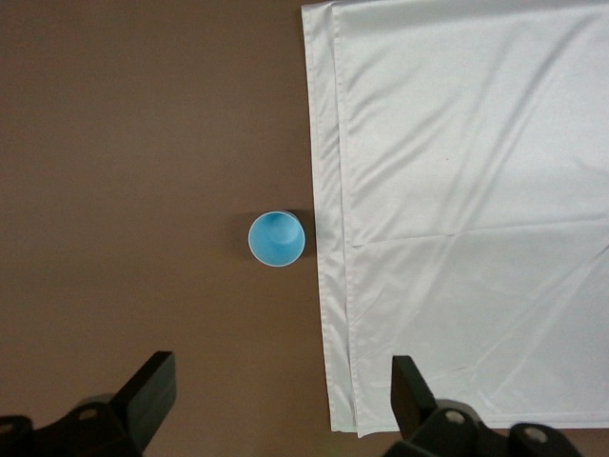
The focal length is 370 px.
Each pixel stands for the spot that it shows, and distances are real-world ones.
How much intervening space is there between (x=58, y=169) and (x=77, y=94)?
120 mm

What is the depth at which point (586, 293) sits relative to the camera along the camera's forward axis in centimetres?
58.3

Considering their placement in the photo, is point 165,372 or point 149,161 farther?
point 149,161

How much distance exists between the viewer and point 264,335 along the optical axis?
617 millimetres

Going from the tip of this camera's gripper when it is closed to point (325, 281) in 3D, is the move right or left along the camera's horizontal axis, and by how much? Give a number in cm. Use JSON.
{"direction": "right", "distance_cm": 4.0}

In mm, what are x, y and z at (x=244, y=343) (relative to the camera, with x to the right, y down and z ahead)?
(-107, 186, 621)

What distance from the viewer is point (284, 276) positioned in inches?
23.45

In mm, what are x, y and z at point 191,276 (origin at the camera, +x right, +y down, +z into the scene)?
(-188, 72, 600)

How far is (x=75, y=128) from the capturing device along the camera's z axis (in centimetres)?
55.8

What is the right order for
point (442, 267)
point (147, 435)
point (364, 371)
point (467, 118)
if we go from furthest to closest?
point (364, 371), point (442, 267), point (467, 118), point (147, 435)

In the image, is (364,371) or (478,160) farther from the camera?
(364,371)

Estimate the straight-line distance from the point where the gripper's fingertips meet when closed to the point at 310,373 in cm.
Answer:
49.7

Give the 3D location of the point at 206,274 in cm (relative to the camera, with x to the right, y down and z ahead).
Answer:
(-16.5, 6.8, 59.9)

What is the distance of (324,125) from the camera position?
21.48 inches

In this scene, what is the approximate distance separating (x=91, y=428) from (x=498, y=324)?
629 mm

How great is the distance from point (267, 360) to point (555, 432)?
0.571 metres

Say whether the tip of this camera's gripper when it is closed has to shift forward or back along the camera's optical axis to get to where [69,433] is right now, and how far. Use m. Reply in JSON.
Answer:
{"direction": "back", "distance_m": 0.067}

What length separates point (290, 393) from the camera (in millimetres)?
637

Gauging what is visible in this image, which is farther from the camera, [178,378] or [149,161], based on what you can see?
[178,378]

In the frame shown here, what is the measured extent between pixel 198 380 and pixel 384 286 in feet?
1.180

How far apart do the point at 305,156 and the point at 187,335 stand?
35.6 cm

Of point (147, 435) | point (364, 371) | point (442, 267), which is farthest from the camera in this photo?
point (364, 371)

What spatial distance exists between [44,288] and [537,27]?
0.855m

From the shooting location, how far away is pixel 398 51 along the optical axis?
521mm

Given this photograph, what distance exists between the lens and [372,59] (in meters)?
0.525

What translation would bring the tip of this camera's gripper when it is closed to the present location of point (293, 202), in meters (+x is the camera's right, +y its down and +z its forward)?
(-0.011, -0.109, 0.407)

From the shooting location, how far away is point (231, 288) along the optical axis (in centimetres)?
60.2
